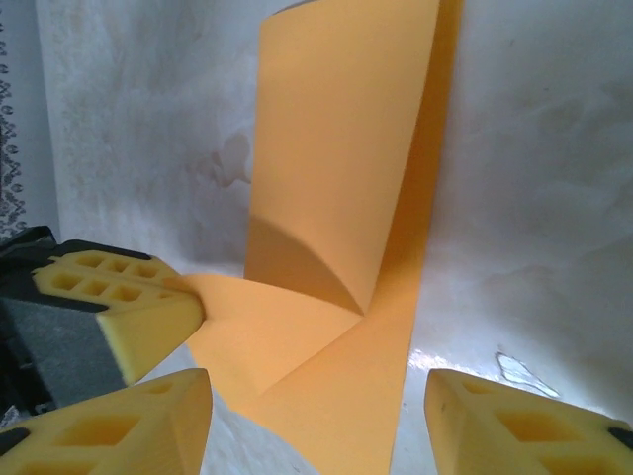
Q1. Which has the larger distance to the camera, the spot at <605, 100> or the spot at <25, 362>?
A1. spot at <25, 362>

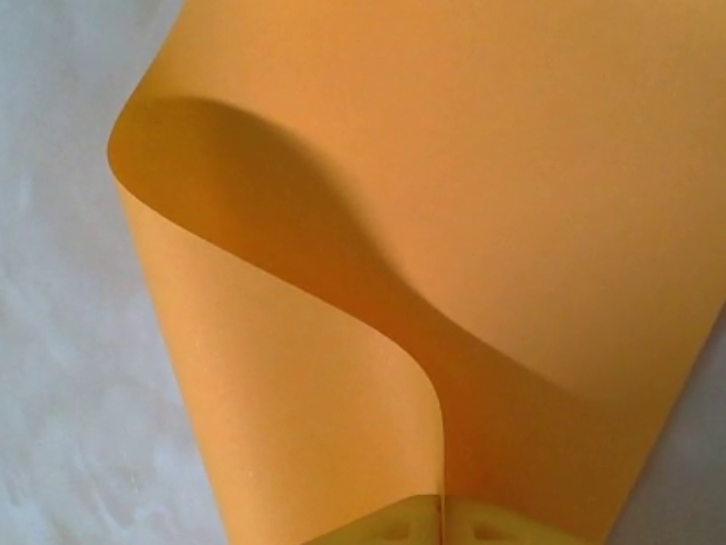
Q2. Which has the larger distance to the camera, the spot at <148, 49> or the spot at <620, 143>?
A2. spot at <148, 49>

